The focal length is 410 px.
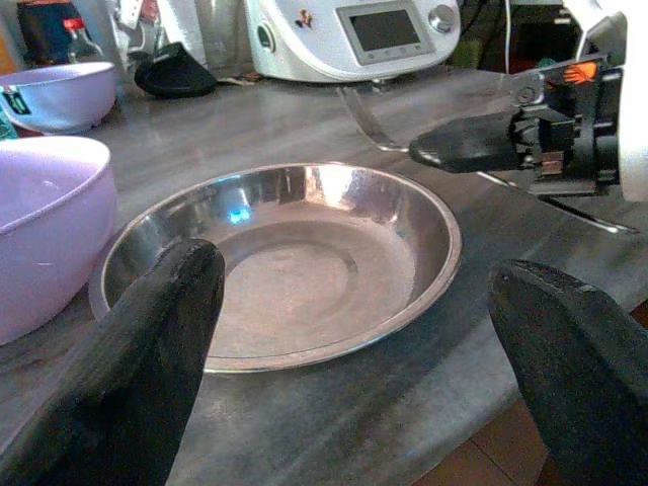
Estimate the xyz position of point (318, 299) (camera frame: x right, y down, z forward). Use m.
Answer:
(-0.004, 0.027, 0.198)

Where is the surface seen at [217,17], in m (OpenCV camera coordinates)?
(-0.171, -0.351, 0.635)

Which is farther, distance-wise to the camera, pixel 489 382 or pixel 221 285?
pixel 489 382

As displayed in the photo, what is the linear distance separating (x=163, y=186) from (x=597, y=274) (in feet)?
0.99

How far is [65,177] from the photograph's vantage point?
0.716ft

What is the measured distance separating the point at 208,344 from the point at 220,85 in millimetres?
622

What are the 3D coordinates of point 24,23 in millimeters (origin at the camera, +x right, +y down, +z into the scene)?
(-382, -278, 518)

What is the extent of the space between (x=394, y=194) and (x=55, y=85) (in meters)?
0.40

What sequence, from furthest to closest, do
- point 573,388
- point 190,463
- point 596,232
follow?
point 596,232
point 190,463
point 573,388

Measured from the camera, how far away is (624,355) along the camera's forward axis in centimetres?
6.2

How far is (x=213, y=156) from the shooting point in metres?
0.38

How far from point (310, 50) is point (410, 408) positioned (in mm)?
449

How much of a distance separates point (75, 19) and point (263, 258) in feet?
1.66

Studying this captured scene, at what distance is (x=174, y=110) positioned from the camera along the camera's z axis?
0.53 metres

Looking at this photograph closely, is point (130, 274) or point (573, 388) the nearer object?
point (573, 388)

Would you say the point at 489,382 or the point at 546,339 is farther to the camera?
the point at 489,382

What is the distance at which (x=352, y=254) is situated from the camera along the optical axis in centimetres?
21.9

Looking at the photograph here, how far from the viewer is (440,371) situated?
0.16 m

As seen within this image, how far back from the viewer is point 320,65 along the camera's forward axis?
496mm

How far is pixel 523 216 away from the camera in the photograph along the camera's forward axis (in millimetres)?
238

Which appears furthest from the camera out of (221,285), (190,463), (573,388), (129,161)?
(129,161)

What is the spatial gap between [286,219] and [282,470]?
0.463 feet

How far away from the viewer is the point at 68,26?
1.703ft
